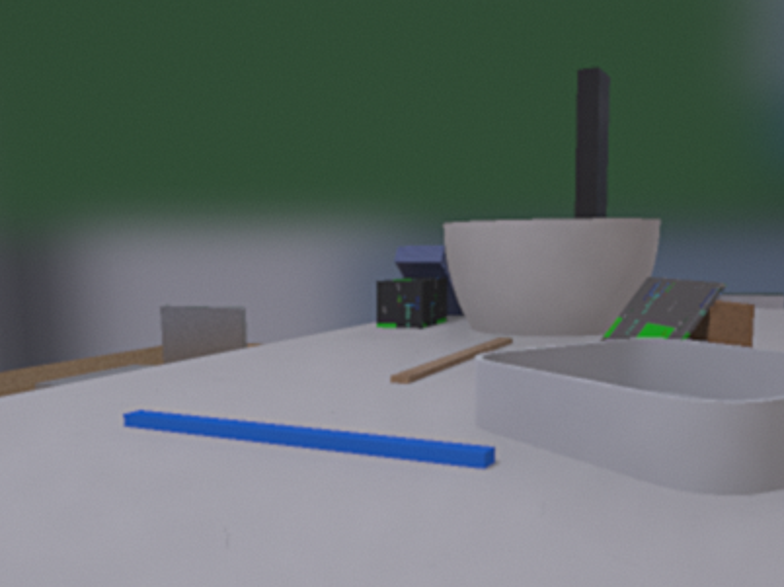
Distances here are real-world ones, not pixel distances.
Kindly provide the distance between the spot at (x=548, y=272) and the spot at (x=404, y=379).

0.308m

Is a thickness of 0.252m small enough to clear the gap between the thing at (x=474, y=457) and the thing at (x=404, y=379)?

No

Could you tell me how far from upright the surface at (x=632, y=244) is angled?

6°

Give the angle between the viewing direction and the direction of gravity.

87°

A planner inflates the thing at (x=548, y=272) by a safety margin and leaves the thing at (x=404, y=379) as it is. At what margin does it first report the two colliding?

0.058m

